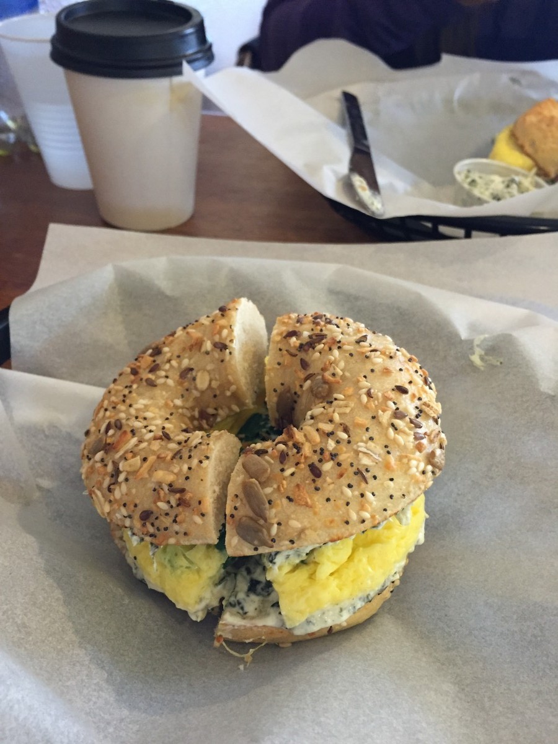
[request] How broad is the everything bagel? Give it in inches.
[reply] Side to side, the width of the everything bagel is about 4.5 inches.
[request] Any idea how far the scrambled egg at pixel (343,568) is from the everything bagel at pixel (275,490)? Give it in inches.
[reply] The straight-line distance between the scrambled egg at pixel (343,568) and the everything bagel at pixel (275,490) is 1.4 inches.
